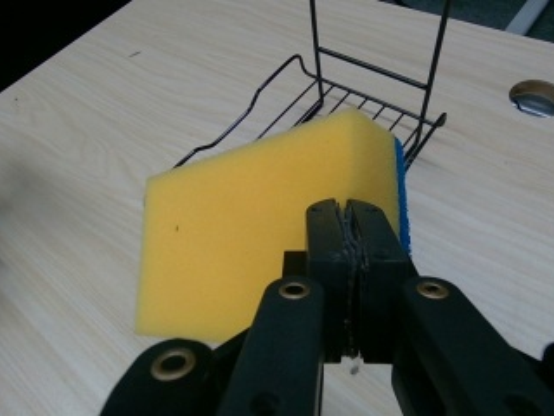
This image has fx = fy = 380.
Can you tell if point (x=307, y=44) is more than 60 cm away from the camera? Write 1 for yes and 0 for no.
0

Say which is nearer to the lens: point (x=449, y=103) or the sponge at (x=244, y=222). Use a full sentence.
Measured from the camera, the closer of point (x=449, y=103) and the sponge at (x=244, y=222) is the sponge at (x=244, y=222).

I need to know which is nearer the camera, point (x=535, y=37) or the rack at (x=328, y=82). Use a full sentence.
Looking at point (x=535, y=37) and the rack at (x=328, y=82), what sits nearer the lens is the rack at (x=328, y=82).

Depth reading at point (x=199, y=366)? Use a full sentence.
The range from the camera to point (x=199, y=366) is 5.8 cm.

